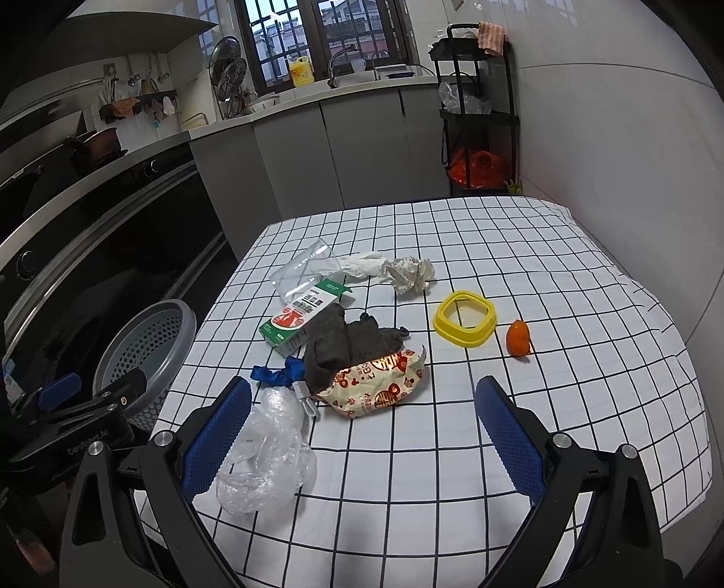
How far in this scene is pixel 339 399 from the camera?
0.787ft

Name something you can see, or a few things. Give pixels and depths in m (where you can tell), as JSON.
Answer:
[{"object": "printed snack bag", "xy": [378, 385], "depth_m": 0.247}, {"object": "checked table", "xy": [521, 253], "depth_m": 0.394}, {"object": "yellow ring lid", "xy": [465, 318]}, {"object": "clear cup", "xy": [303, 272]}, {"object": "blue ribbon", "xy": [276, 374], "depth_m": 0.291}, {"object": "orange peel", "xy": [518, 338], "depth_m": 0.258}]

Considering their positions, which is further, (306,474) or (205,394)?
(205,394)

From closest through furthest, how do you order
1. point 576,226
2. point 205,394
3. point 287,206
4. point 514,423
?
point 514,423 → point 205,394 → point 576,226 → point 287,206

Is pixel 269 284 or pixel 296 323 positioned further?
pixel 269 284

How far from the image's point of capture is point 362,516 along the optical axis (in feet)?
0.586

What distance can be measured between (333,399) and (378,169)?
121.3 centimetres

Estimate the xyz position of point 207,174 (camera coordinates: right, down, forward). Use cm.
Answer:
(-56.6, -48.7, 80.1)

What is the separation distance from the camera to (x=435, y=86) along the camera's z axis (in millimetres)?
882

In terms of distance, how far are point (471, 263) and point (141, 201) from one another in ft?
2.650

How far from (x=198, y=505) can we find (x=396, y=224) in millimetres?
554

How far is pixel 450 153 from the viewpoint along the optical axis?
105.9 cm

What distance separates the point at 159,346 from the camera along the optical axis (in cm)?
49.5

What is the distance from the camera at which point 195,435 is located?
0.224 feet

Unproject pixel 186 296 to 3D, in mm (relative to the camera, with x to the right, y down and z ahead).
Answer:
(-546, -38, 729)

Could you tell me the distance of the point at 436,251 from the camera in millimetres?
439

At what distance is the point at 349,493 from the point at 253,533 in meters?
0.100

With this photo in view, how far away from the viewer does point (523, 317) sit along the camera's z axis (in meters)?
0.301
